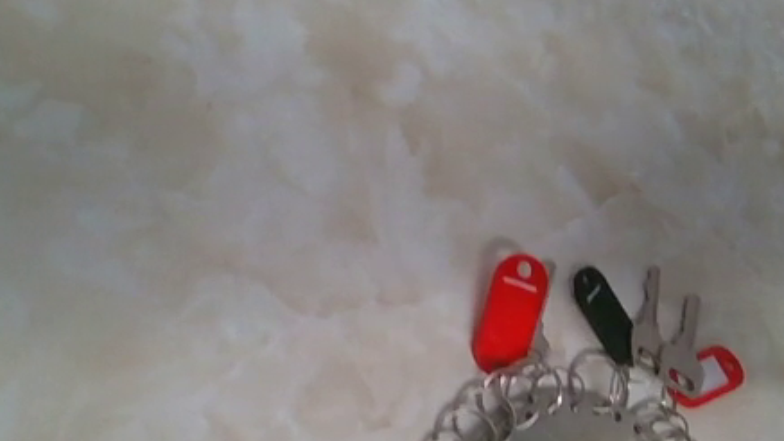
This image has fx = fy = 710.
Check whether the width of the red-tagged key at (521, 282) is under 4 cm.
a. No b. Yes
b.
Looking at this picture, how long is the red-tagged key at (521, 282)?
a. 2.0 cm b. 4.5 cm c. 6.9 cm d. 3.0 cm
b.
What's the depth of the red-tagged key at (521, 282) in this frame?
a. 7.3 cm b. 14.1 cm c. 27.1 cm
c.
